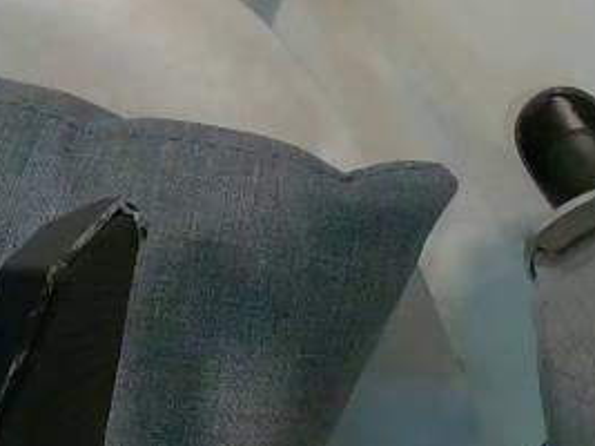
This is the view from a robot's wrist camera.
**Question:** Between the spot at (357, 304) and the spot at (215, 88), which is at greater depth?
**Answer:** the spot at (215, 88)

**Question:** How much distance separates the camera from the spot at (226, 308)? A rough figure will do.
**Answer:** 21cm

**Question:** Tell me the distance from the camera to the spot at (217, 317). A rough figure will do.
**Answer:** 21cm

**Question:** What's the range from the camera to the spot at (10, 14)? A rough figure will do.
**Answer:** 25cm

**Question:** From the camera's viewpoint, is the spot at (59, 331) closer in than the spot at (157, 47)?
**Answer:** yep

**Question:** Work out how far the spot at (10, 14) is from the spot at (157, 47). A rough figure will do.
**Answer:** 4cm

